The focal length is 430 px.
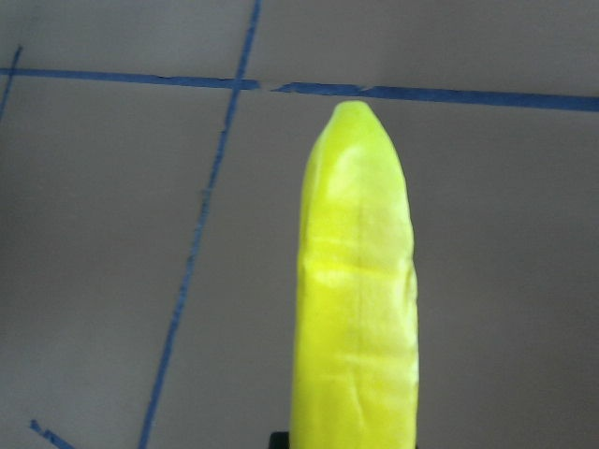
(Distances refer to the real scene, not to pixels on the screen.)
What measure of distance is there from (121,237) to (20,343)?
192mm

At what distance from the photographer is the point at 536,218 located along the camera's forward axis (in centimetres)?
28.7

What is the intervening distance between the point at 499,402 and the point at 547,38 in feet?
0.821

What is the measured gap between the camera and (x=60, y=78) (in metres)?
0.551

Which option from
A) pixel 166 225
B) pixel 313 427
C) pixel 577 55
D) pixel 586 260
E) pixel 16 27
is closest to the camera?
pixel 313 427

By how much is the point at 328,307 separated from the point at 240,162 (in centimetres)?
30.7

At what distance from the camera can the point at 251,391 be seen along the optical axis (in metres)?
0.360

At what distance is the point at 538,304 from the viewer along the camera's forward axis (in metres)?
0.279

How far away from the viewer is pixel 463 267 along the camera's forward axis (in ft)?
0.992

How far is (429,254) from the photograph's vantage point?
1.030ft

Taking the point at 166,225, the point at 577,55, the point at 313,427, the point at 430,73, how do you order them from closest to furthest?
the point at 313,427 → the point at 577,55 → the point at 430,73 → the point at 166,225

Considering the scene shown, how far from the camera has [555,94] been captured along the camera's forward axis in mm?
294

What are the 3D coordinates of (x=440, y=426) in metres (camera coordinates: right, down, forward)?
(0.095, 0.138, 0.293)

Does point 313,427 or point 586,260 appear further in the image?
point 586,260

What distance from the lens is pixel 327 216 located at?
119 mm

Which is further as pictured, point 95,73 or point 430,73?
point 95,73

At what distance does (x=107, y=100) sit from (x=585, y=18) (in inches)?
18.43

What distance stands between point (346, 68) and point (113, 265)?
306 mm

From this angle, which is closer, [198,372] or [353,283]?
[353,283]

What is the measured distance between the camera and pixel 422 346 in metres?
0.306

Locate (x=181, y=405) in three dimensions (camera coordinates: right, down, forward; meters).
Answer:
(-0.108, 0.164, 0.389)

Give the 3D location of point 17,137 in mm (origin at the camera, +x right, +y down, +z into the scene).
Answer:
(-377, -113, 574)

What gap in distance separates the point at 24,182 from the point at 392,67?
47.6cm
